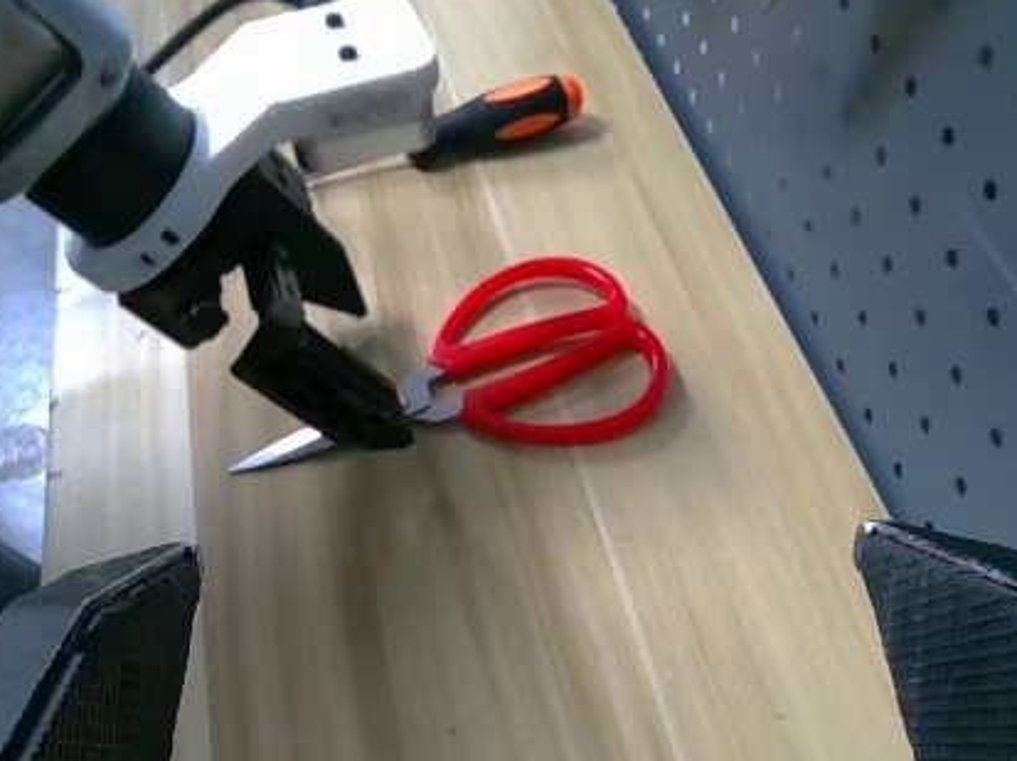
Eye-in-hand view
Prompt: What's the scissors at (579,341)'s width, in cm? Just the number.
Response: 8.9

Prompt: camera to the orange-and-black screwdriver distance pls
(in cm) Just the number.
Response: 44.2

